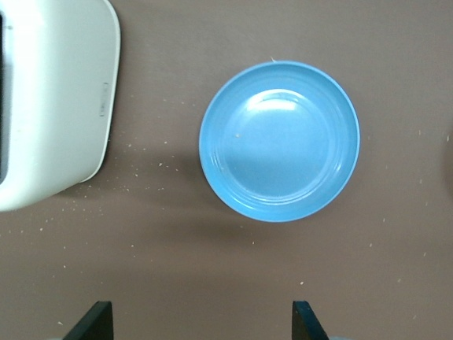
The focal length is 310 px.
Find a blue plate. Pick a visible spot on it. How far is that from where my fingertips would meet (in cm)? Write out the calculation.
Where the fingertips would meet: pixel (203, 307), depth ≈ 16.4 cm
Blue plate: pixel (280, 134), depth ≈ 39.2 cm
Ahead = object depth − fingertip depth = 39.2 − 16.4 = 22.8 cm
Right of the fingertips ≈ 8.4 cm
Down from the fingertips ≈ -13.7 cm
Total distance = √(ahead² + right² + down²) = √(22.8² + 8.4² + (-13.7)²) = 27.9 cm
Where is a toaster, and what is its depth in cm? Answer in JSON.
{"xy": [44, 55], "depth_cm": 22.9}
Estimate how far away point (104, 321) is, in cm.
14.1
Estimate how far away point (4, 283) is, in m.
0.456
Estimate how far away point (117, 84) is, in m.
0.380
